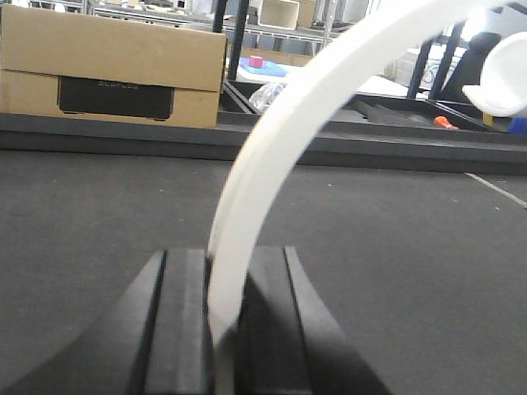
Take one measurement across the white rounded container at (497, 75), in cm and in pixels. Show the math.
Physical span ≈ 30.8 cm
Endpoints: (497, 45), (497, 116)
Span in pixels = 116 - 45 = 71 px
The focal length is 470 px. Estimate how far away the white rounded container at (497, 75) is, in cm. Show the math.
Distance = focal length * physical span / span in pixels = 470 * 30.8 / 71 = 203.9 cm
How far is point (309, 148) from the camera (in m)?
1.14
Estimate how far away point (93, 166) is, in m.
0.97
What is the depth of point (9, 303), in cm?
57.1
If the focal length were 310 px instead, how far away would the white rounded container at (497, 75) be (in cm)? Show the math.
Distance = focal length * physical span / span in pixels = 310 * 30.8 / 71 = 134.5 cm
